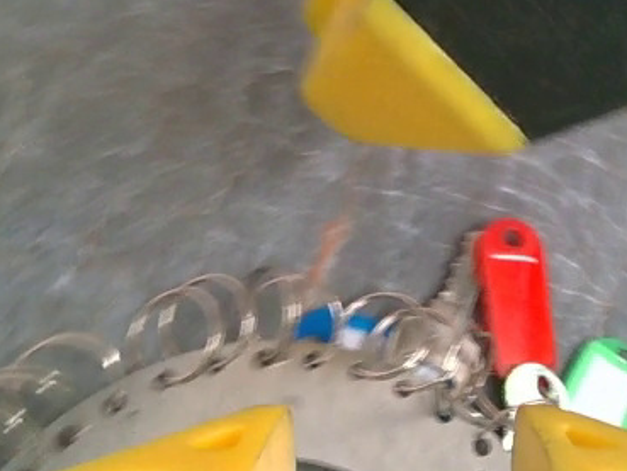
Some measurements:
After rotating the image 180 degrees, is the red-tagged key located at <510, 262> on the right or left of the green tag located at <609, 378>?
Right

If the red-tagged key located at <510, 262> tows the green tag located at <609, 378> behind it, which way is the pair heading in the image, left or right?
Left

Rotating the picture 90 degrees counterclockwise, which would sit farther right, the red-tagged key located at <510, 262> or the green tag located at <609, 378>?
The green tag

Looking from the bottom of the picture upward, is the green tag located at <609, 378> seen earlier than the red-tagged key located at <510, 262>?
Yes

